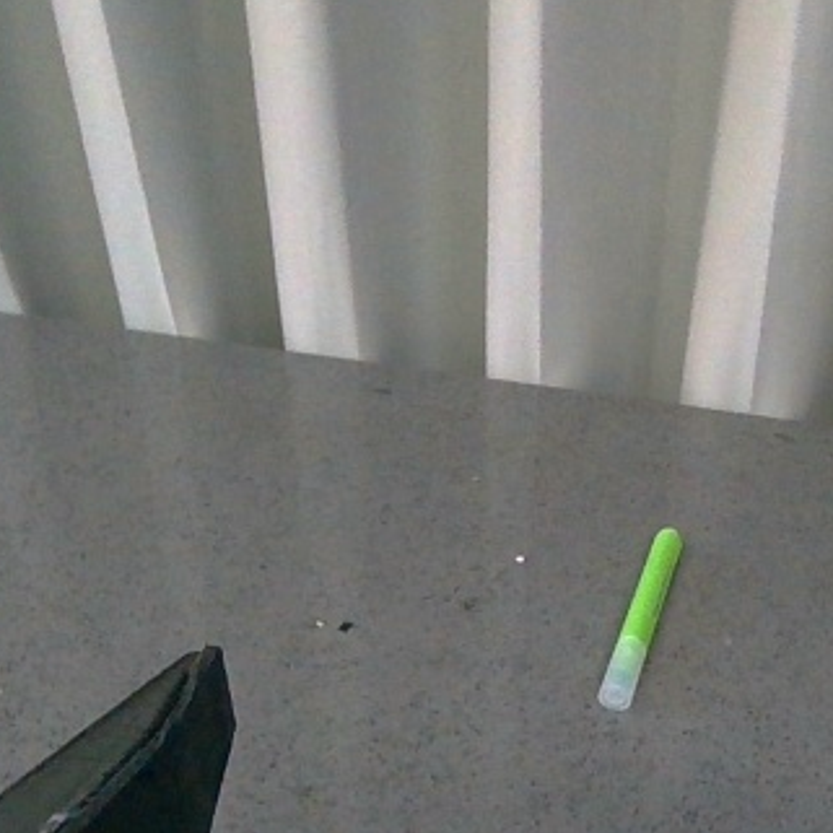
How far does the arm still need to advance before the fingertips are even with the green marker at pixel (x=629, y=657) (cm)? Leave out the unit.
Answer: 30.8
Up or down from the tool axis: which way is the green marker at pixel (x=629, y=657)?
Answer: down
